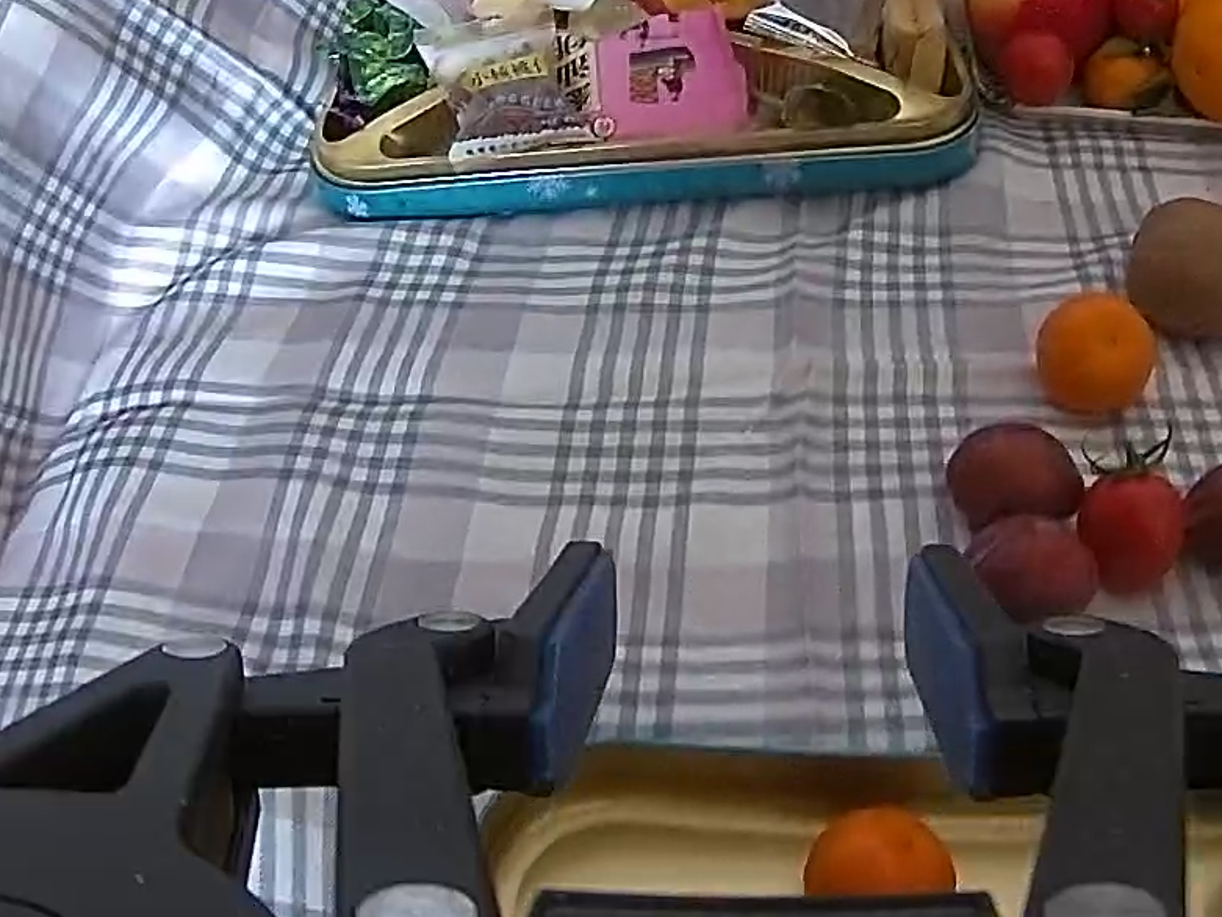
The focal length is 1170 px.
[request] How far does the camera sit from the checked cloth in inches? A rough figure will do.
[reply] Its depth is about 17 in.
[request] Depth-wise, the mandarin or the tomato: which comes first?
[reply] The tomato is the nearer one.
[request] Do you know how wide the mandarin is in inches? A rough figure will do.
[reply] Best guess: 2 in.
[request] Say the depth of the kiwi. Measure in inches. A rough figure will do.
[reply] I'd estimate 16 in.
